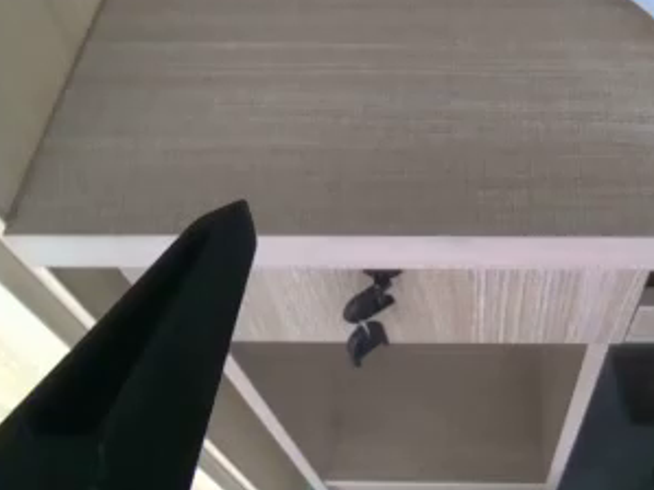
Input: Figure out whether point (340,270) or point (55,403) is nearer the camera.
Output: Point (55,403) is closer.
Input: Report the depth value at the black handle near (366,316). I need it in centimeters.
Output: About 36.5 centimeters from the camera.
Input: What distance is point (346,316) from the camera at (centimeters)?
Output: About 37.0 centimeters.
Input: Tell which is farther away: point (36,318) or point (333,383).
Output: Point (333,383) is farther.
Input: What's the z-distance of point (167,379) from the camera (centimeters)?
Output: Somewhere near 9.7 centimeters.
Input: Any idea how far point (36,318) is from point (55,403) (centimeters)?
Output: approx 31.8 centimeters
